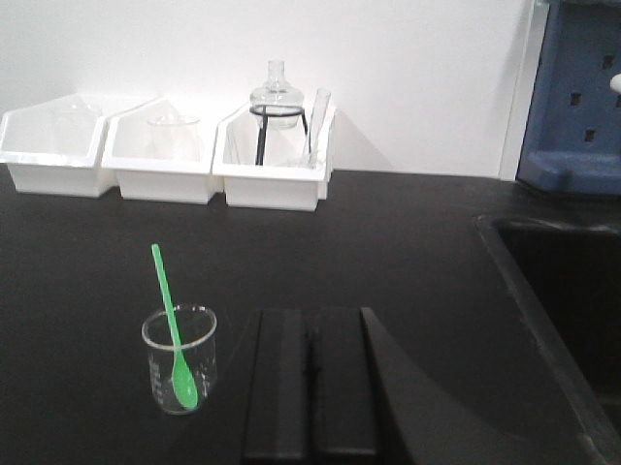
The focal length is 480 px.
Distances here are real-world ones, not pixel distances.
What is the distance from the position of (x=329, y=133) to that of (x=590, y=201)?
0.414 metres

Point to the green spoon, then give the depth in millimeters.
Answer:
[173, 330], 340 millimeters

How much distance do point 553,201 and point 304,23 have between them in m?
0.483

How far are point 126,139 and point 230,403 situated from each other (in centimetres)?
68.3

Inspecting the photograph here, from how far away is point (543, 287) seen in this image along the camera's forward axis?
67.9 cm

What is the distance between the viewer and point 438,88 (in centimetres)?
80.5

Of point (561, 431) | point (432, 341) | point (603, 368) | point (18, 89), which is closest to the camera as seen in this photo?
point (561, 431)

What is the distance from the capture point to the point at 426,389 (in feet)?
0.269

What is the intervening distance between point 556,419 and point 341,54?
633 mm

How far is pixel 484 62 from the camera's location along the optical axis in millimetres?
782

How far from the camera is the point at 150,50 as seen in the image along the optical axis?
834 millimetres

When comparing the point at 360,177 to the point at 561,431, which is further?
the point at 360,177

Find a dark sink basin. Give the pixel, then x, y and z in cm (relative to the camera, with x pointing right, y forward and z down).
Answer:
(568, 292), at (36.6, 68.1, 10.6)

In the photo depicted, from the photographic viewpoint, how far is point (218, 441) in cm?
7.1

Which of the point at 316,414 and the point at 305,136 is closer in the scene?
the point at 316,414

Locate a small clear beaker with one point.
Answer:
(179, 359)

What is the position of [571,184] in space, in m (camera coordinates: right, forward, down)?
(0.393, 0.723, -0.049)

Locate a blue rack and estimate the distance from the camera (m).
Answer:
(572, 97), 0.759 m

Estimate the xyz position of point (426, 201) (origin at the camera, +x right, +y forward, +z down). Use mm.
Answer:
(179, 729, -25)

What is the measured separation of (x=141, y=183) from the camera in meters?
0.694

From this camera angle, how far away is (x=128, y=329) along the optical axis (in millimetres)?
422
